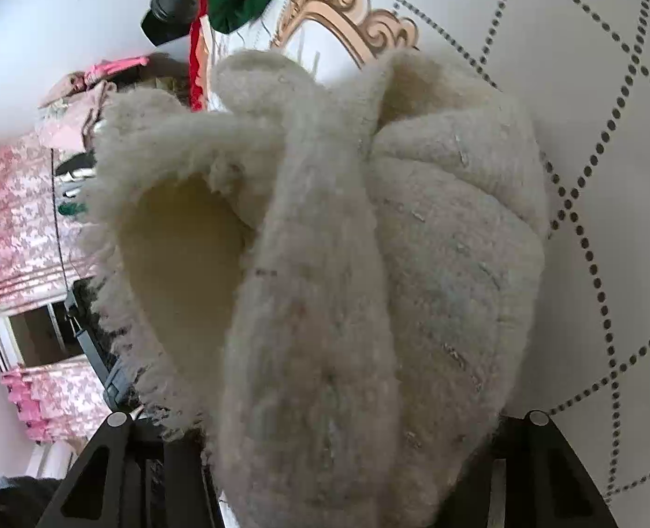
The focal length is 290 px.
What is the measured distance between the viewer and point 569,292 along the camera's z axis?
0.080 m

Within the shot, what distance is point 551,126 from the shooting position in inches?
2.70

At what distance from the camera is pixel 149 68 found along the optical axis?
4.450 feet

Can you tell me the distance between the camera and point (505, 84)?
0.079 metres

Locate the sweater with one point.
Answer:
(375,283)

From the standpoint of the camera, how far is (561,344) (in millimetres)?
84

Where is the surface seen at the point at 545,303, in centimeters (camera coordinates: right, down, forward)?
(9.0, 1.5, 9.1)

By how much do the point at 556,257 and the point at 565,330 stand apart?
0.030 meters

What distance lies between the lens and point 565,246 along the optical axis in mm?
79

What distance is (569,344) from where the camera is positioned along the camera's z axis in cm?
8.0

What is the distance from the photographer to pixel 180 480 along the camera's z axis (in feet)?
0.162

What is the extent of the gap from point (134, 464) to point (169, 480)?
16 millimetres

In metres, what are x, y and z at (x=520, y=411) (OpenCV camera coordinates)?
(0.097, 0.072, 0.103)
